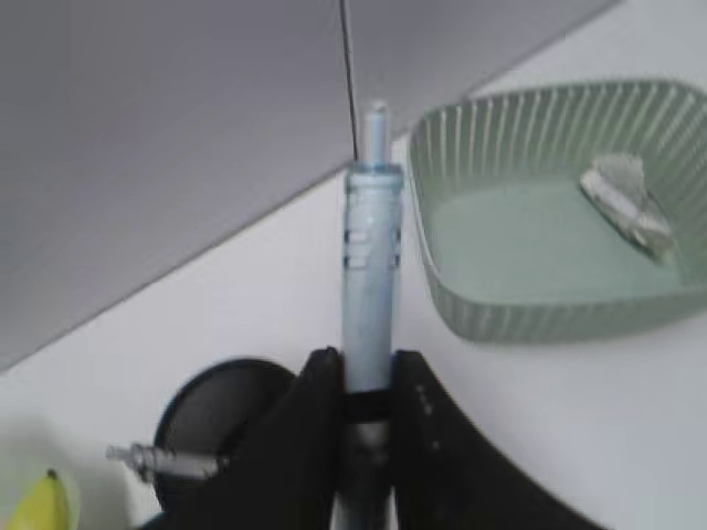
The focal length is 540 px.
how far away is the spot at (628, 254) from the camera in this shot Approximately 15.8 inches
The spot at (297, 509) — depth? Approximately 2.5 inches
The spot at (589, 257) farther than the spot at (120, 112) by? Approximately 3.9 inches
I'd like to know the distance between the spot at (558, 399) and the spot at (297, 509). Approximately 13.0 inches
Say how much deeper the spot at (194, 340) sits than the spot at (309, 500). Approximately 12.6 inches
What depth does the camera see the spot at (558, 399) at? Approximately 14.0 inches
